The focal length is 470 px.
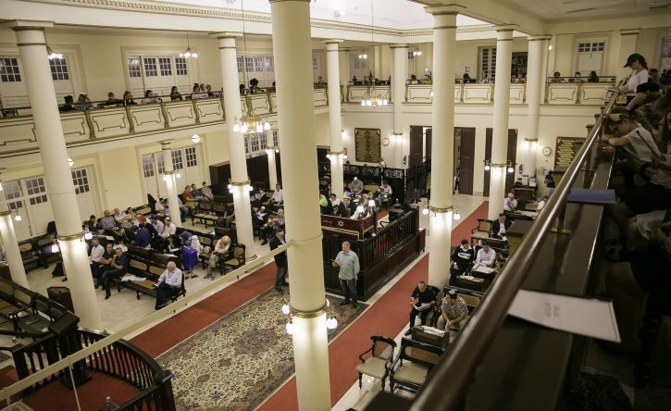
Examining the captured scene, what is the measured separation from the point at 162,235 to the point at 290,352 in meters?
7.27

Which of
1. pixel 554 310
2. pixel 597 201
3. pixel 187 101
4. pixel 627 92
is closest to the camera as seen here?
pixel 554 310

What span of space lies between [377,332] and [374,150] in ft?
46.5

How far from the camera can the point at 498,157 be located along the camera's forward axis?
578 inches

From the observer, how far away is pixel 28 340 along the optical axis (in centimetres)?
1070

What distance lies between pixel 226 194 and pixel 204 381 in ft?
43.9

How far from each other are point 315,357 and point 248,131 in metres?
7.34

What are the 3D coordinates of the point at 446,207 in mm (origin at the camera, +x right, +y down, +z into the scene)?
(2537, 53, 10711)

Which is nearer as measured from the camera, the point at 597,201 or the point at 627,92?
the point at 597,201

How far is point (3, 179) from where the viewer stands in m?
15.5

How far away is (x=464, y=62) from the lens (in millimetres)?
23703

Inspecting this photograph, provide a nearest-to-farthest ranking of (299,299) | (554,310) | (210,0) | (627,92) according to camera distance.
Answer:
(554,310), (299,299), (627,92), (210,0)

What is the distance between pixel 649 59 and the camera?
1928 centimetres

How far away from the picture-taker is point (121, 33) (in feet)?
57.8

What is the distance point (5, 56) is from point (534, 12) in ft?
55.6

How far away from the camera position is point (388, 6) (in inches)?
749

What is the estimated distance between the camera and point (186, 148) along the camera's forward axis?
21.1m

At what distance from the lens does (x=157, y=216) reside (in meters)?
16.0

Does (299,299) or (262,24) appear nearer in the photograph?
(299,299)

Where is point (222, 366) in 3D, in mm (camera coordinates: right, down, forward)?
(-2286, 3251, 9492)

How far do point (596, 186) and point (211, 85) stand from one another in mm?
20750

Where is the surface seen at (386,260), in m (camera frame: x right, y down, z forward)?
(1.40, 1.52, 12.94)

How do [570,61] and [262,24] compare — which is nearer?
[262,24]
